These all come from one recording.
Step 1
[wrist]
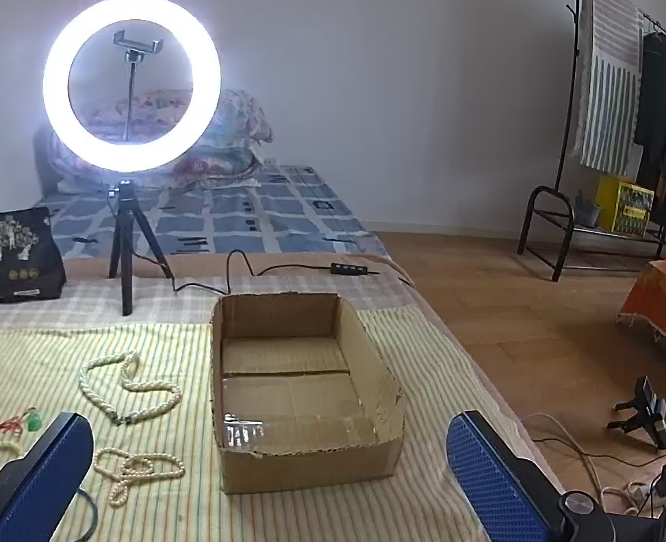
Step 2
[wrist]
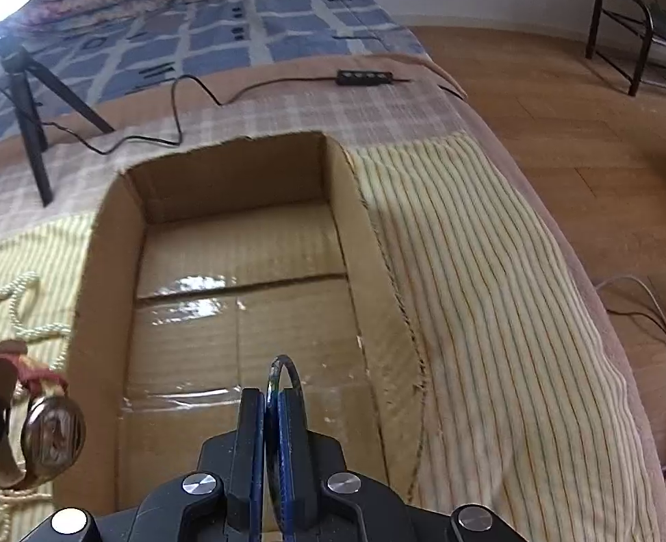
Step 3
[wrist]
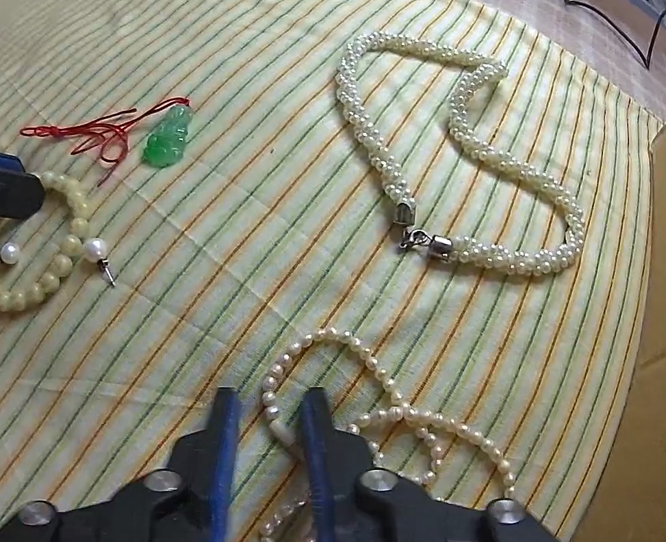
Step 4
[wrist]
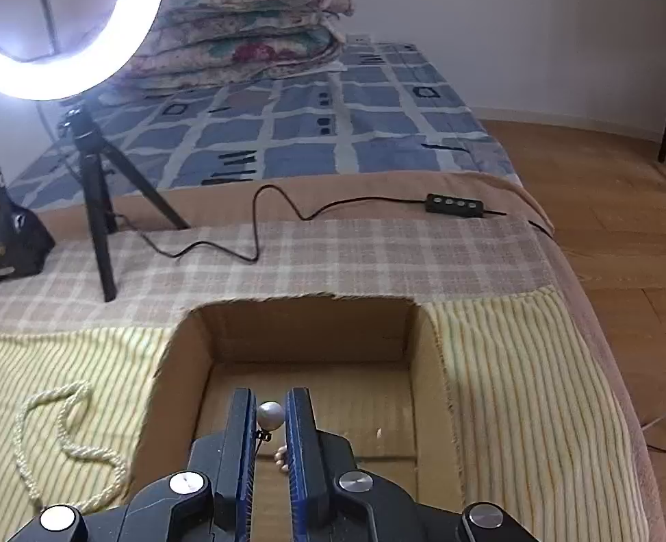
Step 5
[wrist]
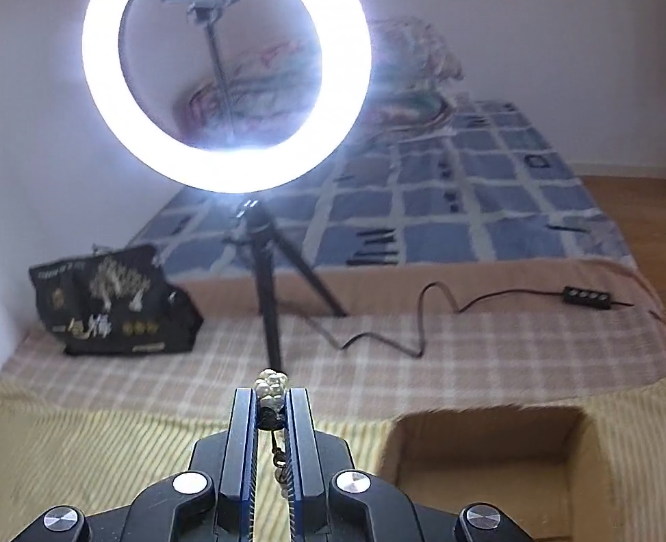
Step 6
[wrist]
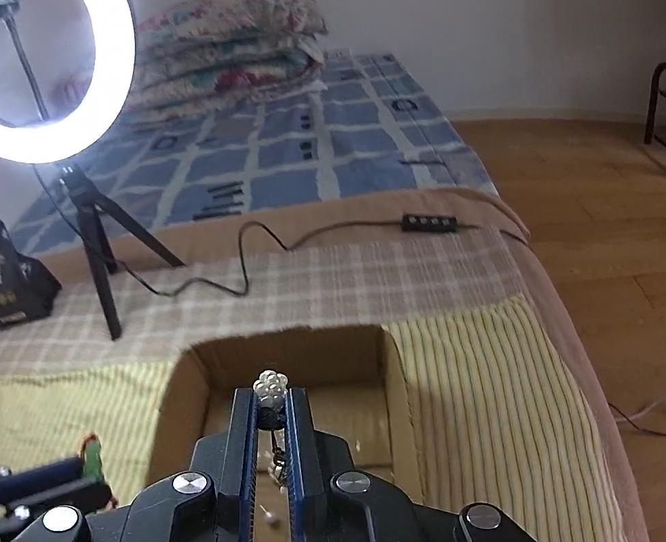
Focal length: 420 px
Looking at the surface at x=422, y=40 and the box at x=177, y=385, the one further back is the surface at x=422, y=40.
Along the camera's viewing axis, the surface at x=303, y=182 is 680 mm out.
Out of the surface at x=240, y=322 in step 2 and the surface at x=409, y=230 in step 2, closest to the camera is the surface at x=240, y=322 in step 2.
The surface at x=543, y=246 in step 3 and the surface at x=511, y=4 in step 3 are 206 mm apart.
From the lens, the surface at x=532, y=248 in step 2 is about 303 mm away.
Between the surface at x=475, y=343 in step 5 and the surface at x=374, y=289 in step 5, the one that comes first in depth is the surface at x=475, y=343 in step 5.
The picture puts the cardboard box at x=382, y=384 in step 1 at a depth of 429 mm.
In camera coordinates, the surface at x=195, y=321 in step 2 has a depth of 271 mm.
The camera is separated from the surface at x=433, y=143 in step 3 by 167 mm.
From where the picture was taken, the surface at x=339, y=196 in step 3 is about 149 mm away.
